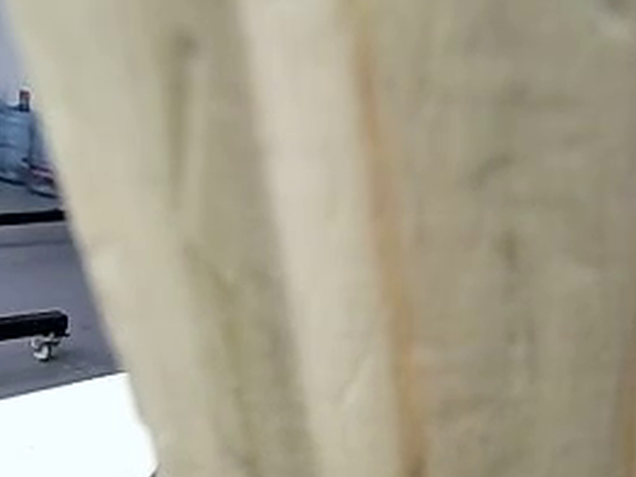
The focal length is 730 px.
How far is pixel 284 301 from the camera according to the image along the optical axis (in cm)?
6.4

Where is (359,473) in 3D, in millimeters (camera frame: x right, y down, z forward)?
(3, 19, 59)

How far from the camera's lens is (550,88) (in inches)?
2.17

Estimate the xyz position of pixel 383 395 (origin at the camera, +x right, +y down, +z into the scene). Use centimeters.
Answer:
(0.5, 1.3, 6.0)

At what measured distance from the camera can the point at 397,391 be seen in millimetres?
60

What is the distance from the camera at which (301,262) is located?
63mm

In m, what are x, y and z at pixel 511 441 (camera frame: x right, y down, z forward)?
(0.015, 0.016, 0.057)

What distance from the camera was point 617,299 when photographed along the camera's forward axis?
5.6 centimetres

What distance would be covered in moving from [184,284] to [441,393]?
0.92 inches

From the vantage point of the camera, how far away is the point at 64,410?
0.453m

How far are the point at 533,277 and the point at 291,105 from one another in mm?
23

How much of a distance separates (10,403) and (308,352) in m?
0.433

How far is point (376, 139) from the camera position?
0.060 metres

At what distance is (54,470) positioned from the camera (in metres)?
0.390

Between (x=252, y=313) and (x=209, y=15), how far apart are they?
0.023 meters

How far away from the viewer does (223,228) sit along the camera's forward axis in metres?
0.065

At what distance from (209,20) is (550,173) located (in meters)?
0.028
